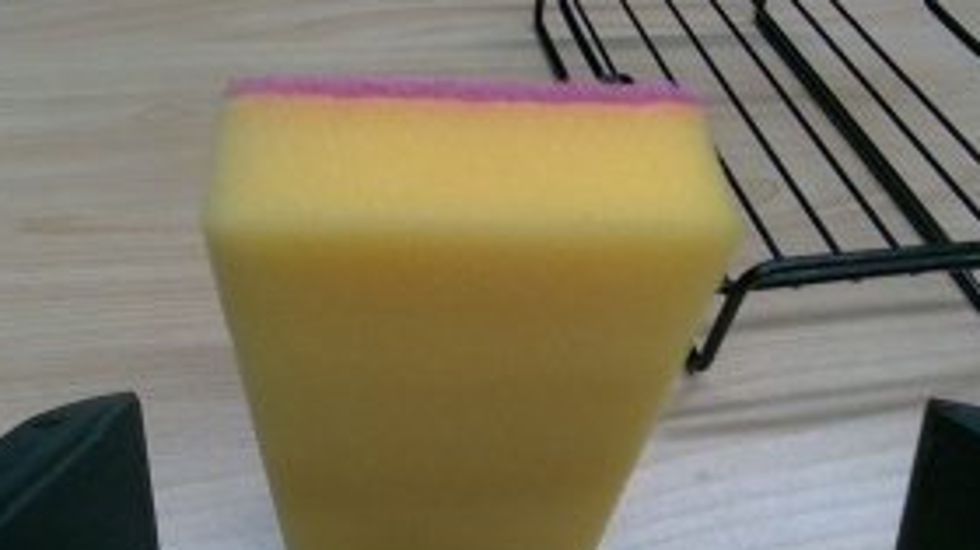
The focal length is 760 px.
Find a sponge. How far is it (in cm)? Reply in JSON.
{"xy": [470, 232], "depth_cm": 9.6}
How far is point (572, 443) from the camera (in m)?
0.135
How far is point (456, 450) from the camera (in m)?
0.133
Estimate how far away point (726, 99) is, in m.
0.308
